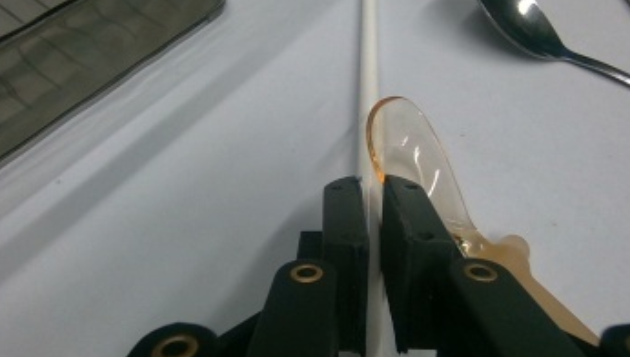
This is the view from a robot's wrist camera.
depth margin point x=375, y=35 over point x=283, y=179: 3.2cm
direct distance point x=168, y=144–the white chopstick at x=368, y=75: 7.3cm
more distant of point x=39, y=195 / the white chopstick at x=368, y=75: The white chopstick at x=368, y=75
